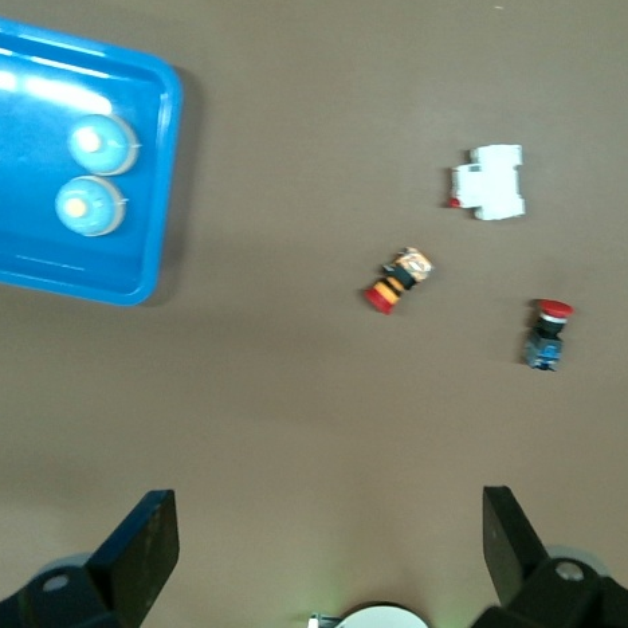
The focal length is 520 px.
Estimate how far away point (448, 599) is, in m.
0.71
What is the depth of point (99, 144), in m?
0.52
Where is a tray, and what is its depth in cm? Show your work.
Position in the image: (28, 81)
Edge pixels: (17, 284), (64, 35)
Size in the image = √((64 - 17)² + (284 - 35)²) = 253 px
Physical size ≈ 26.3 cm
Distance from the camera = focal length · physical size / size in the image = 520 · 26.3 / 253 = 54.1 cm
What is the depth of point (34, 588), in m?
0.10
